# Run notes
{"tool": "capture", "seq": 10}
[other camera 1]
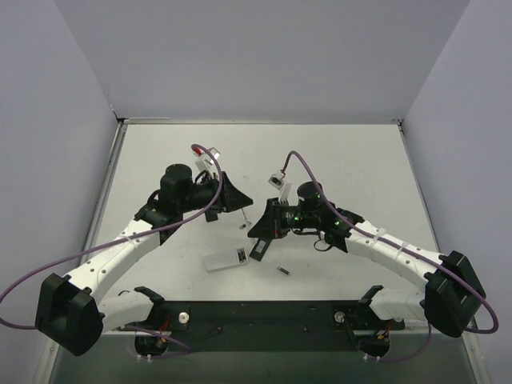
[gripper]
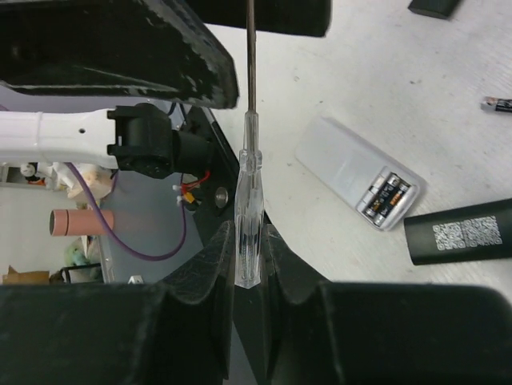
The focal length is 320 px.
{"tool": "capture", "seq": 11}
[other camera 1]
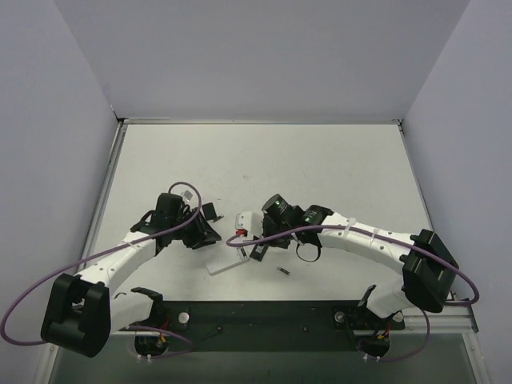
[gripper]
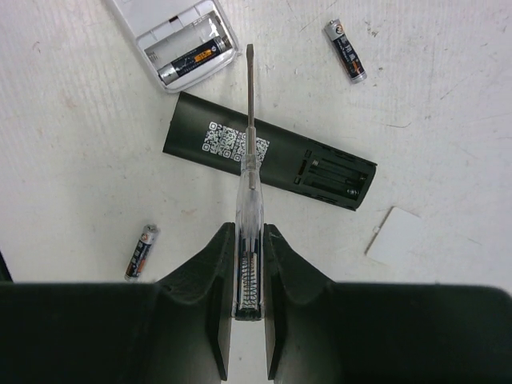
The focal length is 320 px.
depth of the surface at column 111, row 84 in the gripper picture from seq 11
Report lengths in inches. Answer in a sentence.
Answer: It's roughly 7.4 in from the lens.
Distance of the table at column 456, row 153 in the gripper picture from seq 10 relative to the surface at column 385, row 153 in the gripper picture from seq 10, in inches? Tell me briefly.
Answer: About 2.3 in apart.
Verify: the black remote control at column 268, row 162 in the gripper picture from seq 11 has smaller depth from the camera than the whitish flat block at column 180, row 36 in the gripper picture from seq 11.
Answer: No
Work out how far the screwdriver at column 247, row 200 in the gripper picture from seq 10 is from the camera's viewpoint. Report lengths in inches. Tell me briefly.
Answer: 5.3 in from the camera.
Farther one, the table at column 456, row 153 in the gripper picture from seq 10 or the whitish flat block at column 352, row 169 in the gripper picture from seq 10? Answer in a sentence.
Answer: The whitish flat block is the more distant one.
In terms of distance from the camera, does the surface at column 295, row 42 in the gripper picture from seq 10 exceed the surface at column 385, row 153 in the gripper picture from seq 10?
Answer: Yes
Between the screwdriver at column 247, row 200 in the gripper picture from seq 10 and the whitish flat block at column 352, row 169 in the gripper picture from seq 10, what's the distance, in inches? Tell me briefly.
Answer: Looks like 7.5 in.
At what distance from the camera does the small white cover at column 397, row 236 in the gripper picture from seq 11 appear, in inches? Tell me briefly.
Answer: Around 10.6 in.
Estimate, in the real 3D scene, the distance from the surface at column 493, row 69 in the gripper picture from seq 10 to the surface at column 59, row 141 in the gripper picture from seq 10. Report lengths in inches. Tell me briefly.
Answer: approx 17.1 in
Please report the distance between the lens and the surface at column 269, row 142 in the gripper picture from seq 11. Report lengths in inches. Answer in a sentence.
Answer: It's about 8.1 in away.
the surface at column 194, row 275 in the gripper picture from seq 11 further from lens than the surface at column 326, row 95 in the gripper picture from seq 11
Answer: No
